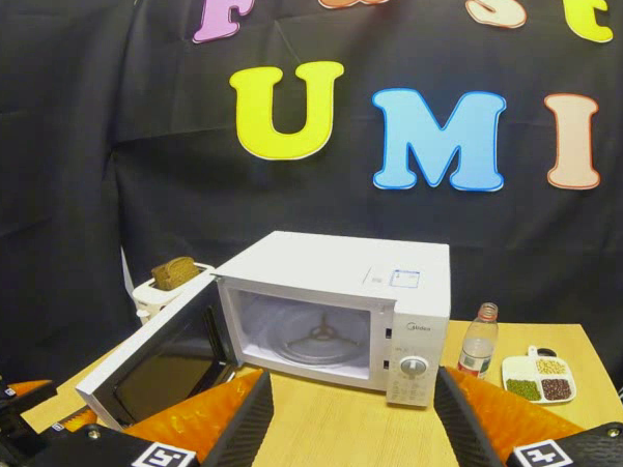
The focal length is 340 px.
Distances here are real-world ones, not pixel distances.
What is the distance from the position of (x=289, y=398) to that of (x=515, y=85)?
989mm

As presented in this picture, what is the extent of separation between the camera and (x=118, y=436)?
0.241 ft

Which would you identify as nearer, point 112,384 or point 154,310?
point 112,384

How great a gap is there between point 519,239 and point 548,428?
84.9 centimetres

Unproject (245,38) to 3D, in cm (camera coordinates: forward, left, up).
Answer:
(85.1, 22.6, 67.9)

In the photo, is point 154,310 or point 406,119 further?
point 406,119

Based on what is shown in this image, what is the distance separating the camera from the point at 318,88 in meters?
0.830

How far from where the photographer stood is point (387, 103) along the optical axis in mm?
796

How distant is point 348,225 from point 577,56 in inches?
35.45

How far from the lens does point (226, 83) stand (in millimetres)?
901

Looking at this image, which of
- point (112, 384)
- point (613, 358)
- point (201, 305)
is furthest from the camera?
point (613, 358)

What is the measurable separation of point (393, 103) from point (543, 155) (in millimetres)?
435

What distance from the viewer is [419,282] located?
51.0cm

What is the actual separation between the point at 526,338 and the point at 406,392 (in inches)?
14.97

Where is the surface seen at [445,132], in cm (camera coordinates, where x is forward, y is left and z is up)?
(77.1, -33.8, 30.1)

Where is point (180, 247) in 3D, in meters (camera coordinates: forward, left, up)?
(1.065, 0.444, -0.054)

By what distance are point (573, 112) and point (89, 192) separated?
1.505 metres

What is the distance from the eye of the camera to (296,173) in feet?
3.005

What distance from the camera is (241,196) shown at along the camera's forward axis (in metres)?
0.982

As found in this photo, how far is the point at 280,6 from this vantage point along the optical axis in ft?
2.616

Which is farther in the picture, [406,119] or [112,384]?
[406,119]

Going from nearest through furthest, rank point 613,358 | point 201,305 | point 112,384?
point 112,384
point 201,305
point 613,358

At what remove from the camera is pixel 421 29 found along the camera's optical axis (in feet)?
2.330
